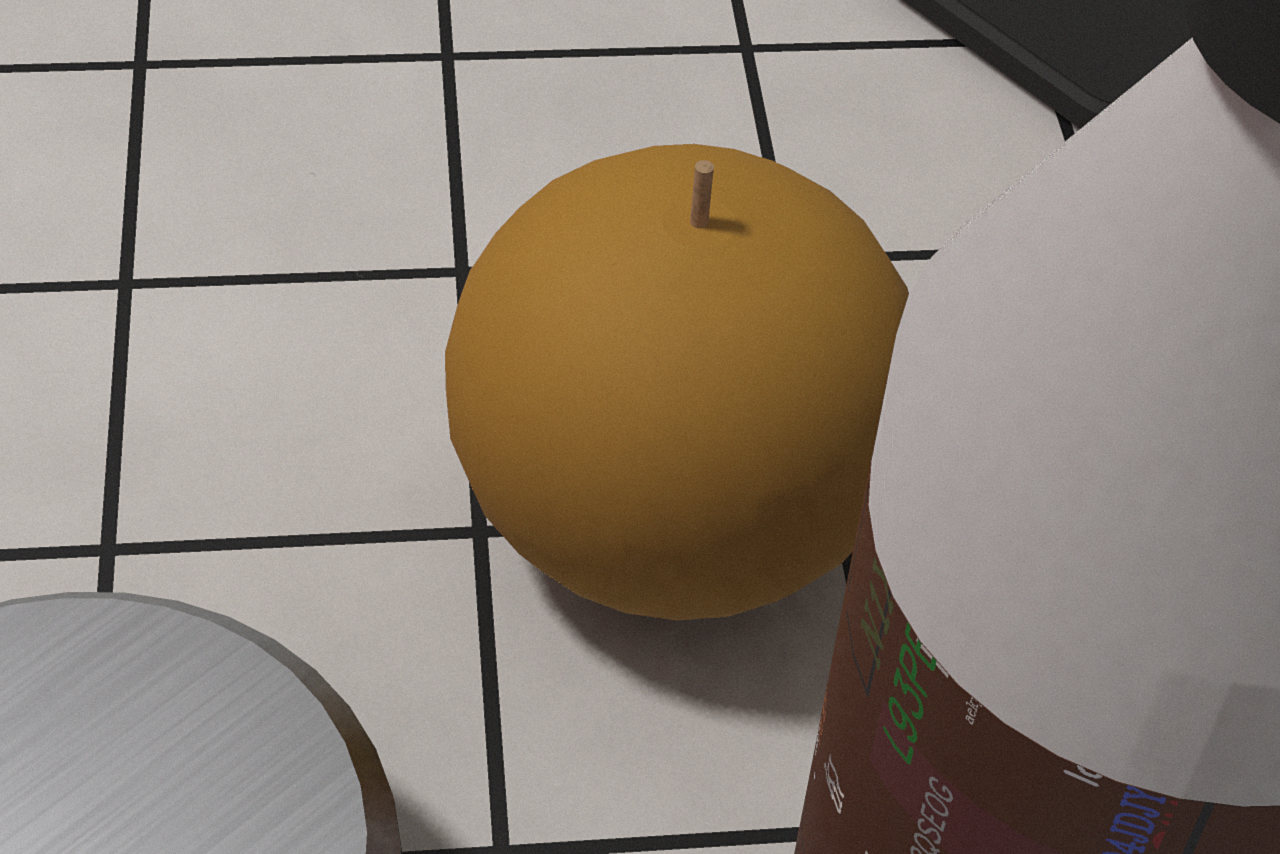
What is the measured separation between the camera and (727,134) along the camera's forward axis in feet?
1.36

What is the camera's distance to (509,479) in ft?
1.02

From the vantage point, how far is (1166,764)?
0.20 meters

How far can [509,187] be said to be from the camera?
1.325ft

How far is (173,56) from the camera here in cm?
42.3

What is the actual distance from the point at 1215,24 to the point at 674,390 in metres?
0.14

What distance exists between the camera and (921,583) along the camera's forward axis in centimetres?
20.5

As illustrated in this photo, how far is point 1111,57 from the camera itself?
42.3cm

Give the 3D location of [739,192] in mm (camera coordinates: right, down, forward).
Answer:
(14, -32, 313)

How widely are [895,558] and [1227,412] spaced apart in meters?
0.04

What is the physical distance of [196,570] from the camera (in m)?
0.34

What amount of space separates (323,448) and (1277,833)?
195 mm

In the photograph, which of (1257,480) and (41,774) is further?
(41,774)

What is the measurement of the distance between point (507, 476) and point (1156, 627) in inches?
5.51

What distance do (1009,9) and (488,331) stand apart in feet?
0.54

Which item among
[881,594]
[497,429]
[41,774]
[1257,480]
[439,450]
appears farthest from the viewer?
[439,450]

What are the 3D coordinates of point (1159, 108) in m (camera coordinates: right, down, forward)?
(0.042, -0.025, 0.181)

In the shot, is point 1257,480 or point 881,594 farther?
point 881,594

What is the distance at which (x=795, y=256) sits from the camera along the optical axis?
307 mm

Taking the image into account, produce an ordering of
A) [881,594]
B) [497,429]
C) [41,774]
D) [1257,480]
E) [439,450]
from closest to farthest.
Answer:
1. [1257,480]
2. [881,594]
3. [41,774]
4. [497,429]
5. [439,450]

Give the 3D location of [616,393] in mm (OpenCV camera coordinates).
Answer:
(-3, -4, 299)

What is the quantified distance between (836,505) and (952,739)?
10.1 centimetres
